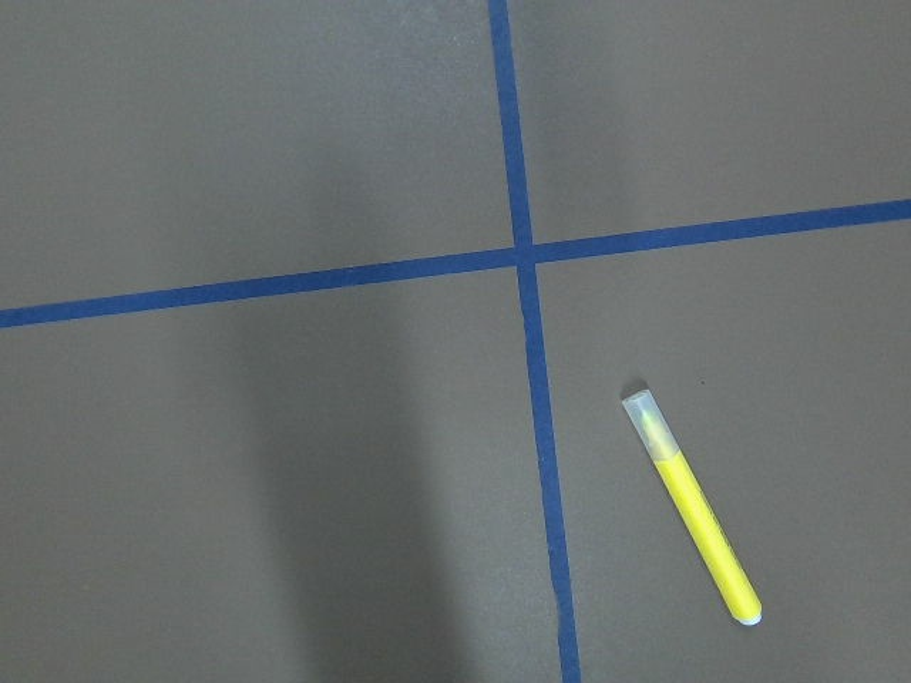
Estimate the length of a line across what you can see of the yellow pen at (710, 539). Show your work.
True size ≈ 13.7 cm
Opposite edges: (635, 393), (753, 623)
Size in the image = √((753 − 635)² + (623 − 393)²) = 259 px
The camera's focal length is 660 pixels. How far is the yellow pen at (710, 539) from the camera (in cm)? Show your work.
Depth = focal length × true size ÷ size in the image = 660 × 13.7 ÷ 259 = 34.9 cm
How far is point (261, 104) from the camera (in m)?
0.35
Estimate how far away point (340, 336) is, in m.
0.36
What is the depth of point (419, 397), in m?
0.36
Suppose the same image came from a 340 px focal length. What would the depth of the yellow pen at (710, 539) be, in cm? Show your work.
Depth = focal length × true size ÷ size in the image = 340 × 13.7 ÷ 259 = 18.0 cm
